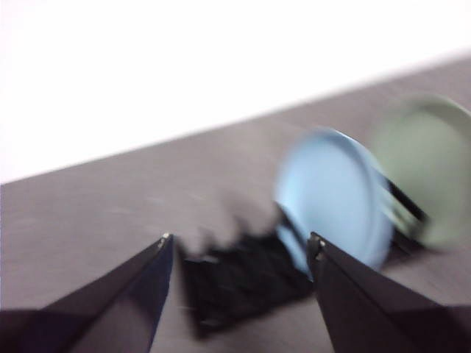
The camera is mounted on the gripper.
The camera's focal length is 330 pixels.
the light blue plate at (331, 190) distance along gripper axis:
32.6 cm
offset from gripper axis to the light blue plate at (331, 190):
right 12.9 cm, down 11.4 cm
